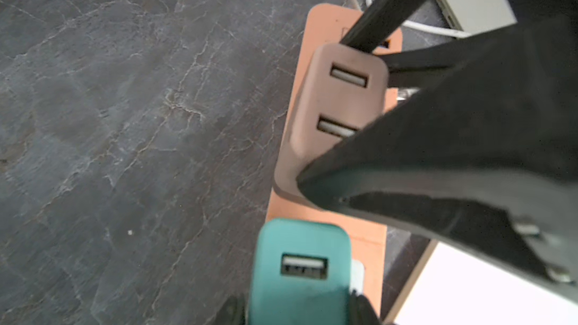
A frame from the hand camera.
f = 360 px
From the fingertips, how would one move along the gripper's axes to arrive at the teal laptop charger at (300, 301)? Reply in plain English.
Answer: 0.2 cm to the right, 0.8 cm up and 0.3 cm back.
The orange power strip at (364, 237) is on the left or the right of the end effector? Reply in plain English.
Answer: The orange power strip at (364, 237)? right.
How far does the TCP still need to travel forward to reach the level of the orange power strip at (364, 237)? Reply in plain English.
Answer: Something like 4.2 cm.
